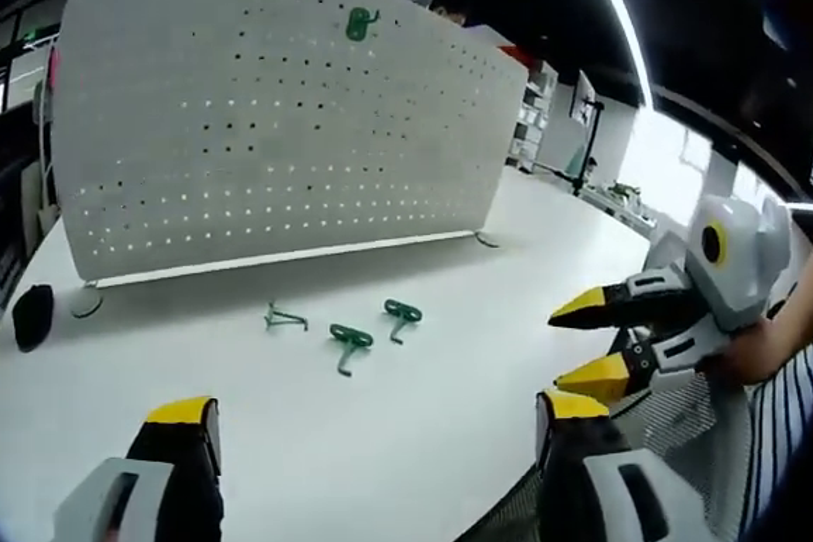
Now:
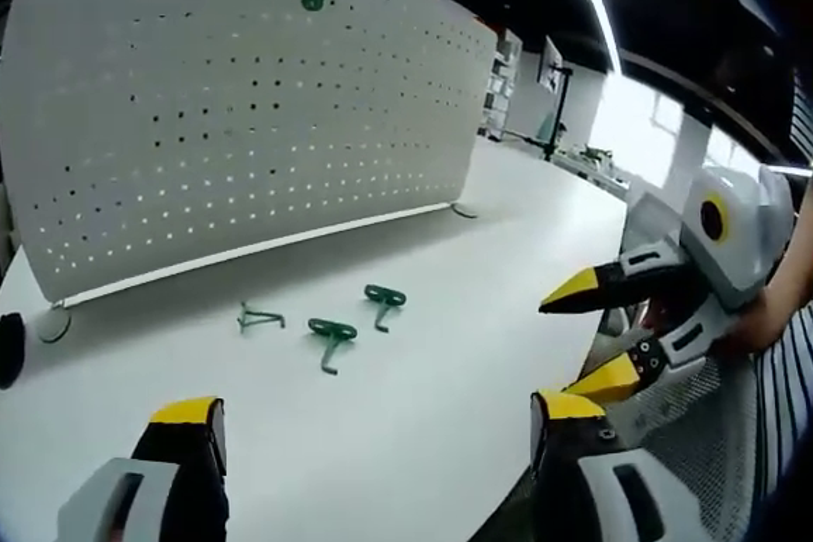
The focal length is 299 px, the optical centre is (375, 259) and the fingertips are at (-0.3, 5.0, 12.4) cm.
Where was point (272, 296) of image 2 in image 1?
[298, 300]
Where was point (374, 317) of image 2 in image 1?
[390, 329]
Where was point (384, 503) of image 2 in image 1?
[379, 499]
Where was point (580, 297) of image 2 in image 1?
[587, 313]
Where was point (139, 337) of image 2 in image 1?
[169, 323]
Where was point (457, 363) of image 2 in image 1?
[465, 379]
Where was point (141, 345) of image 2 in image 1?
[170, 331]
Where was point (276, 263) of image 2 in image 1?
[305, 272]
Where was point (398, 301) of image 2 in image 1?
[415, 318]
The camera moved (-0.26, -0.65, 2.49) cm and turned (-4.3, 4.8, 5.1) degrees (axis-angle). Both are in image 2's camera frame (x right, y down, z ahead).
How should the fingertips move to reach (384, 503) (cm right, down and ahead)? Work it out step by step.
Same point in image 1: (379, 499)
Lens distortion: too large to triangulate
Depth ~ 14.8 cm
Right of the camera ~ 0.6 cm
Down from the camera ~ 16.0 cm
From the fingertips = (right, down, depth) - fingertips = (0.6, 16.0, 14.8) - (-0.3, 5.0, 12.4) = (0.9, 11.0, 2.4) cm
If I closed now, would that point be between the fingertips? no
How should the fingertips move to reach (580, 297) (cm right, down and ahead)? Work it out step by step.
Same point in image 1: (587, 313)
Lens distortion: too large to triangulate
Depth ~ 16.7 cm
Right of the camera ~ 13.9 cm
Down from the camera ~ 2.6 cm
From the fingertips = (right, down, depth) - fingertips = (13.9, 2.6, 16.7) - (-0.3, 5.0, 12.4) = (14.2, -2.4, 4.3) cm
If I closed now, would that point be between the fingertips? no
